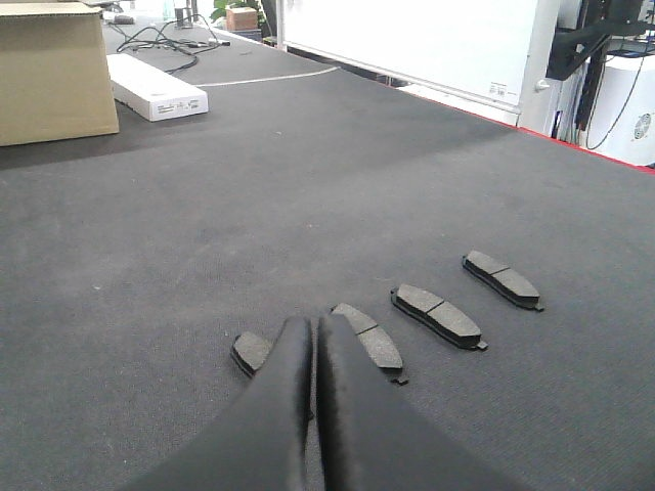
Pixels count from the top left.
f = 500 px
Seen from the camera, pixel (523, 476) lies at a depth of 36.8 cm.
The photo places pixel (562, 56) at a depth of 157.4 cm.
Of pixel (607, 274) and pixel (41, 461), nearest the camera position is pixel (41, 461).
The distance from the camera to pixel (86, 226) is 68.5 cm.
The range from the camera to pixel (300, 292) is 55.7 cm.
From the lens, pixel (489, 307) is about 53.8 cm away.
